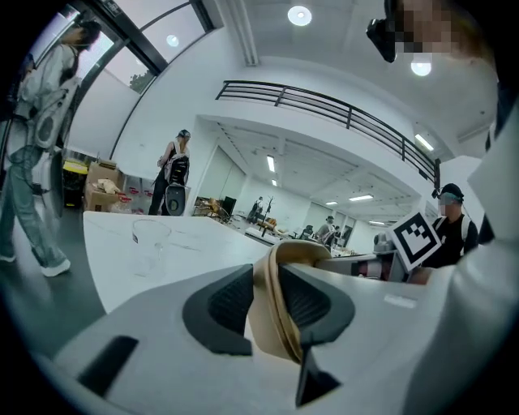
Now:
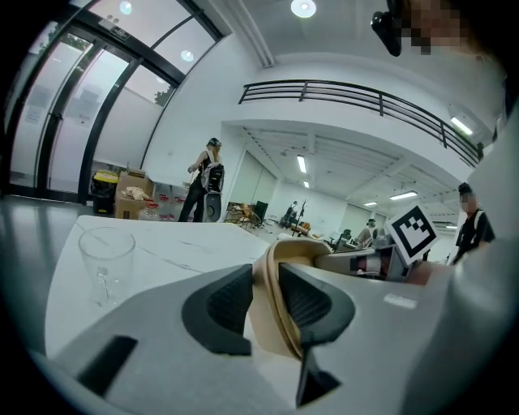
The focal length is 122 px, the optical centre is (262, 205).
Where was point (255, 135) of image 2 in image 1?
[228, 132]
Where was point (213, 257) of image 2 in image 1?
[202, 241]
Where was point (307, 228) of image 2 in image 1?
[273, 224]
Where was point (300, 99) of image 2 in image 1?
[276, 103]
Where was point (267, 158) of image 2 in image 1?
[238, 154]
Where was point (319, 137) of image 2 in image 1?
[288, 141]
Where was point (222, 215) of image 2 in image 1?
[189, 209]
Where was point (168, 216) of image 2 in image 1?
[137, 211]
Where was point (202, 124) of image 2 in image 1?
[177, 116]
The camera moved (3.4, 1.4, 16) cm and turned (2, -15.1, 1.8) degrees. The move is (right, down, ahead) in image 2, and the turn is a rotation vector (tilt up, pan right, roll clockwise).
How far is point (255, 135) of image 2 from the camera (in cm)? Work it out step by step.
In image 1: (228, 132)
Lens distortion: too large to triangulate
Estimated depth ~ 332.3 cm
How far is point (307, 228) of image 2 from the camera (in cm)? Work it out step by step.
In image 1: (273, 224)
Lens distortion: small
Corrected for the turn = (273, 224) rotated by (-2, 15.1, -1.8) degrees = (308, 229)
Disparity in x = 308 - 307 = 1 px, too small to triangulate
Estimated depth ~ 502.4 cm
